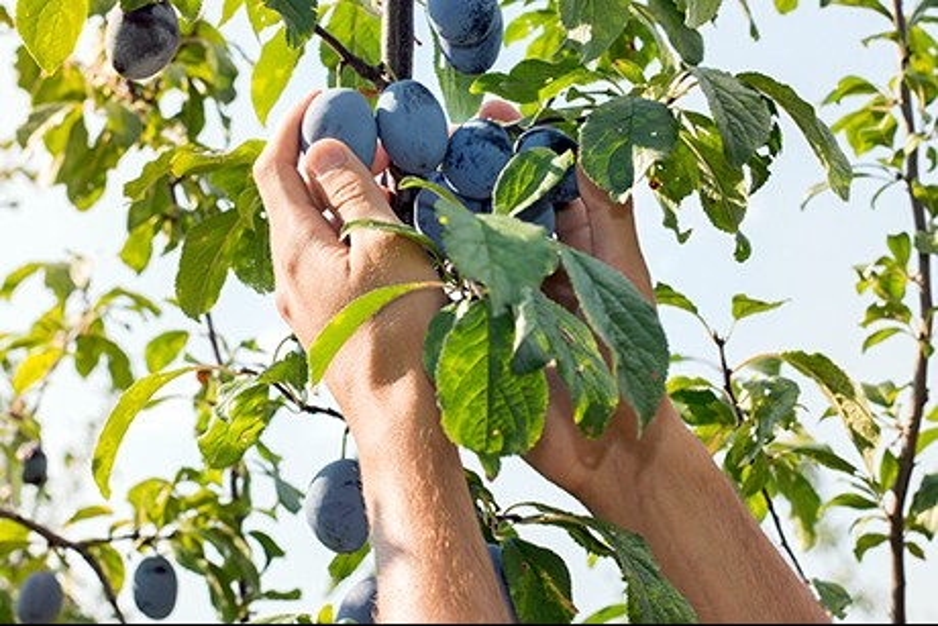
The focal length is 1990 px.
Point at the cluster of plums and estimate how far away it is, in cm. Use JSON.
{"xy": [435, 147], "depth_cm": 100.1}
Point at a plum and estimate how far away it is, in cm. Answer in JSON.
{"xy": [412, 127], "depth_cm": 99.6}
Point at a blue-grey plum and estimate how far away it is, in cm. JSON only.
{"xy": [337, 506], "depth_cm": 108.9}
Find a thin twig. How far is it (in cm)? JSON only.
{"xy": [739, 421], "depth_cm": 144.3}
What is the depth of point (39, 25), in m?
1.072
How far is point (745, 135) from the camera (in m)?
0.940
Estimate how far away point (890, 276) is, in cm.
182.0
